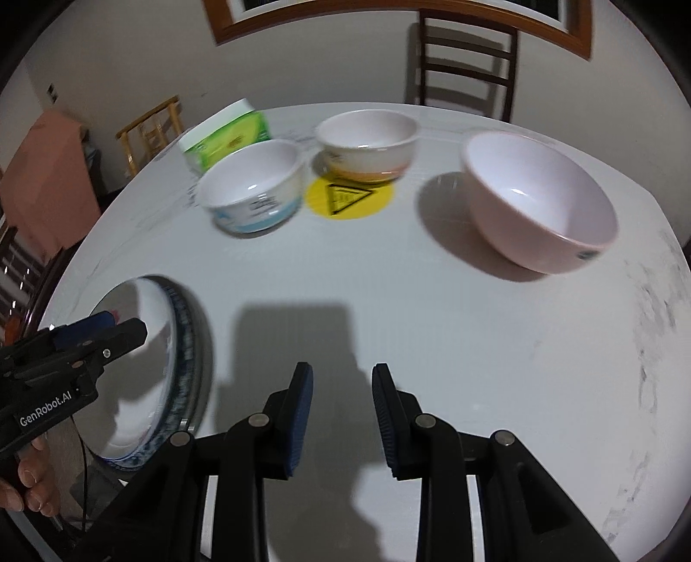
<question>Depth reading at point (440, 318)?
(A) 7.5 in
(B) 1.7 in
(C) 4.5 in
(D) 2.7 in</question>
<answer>(A)</answer>
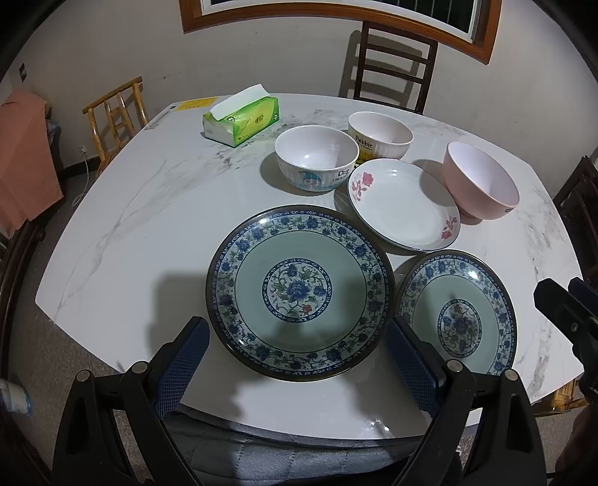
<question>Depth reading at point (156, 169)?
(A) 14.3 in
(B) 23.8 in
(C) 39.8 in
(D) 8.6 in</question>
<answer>(A)</answer>
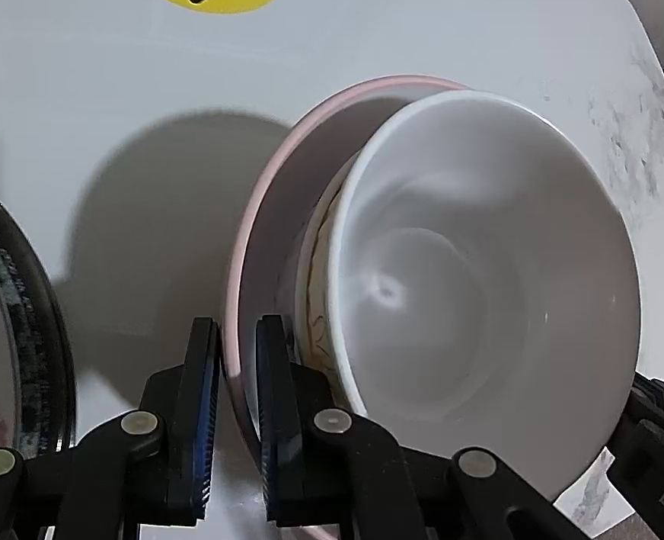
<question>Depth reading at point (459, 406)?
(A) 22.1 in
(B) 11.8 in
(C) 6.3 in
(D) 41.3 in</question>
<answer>(C)</answer>
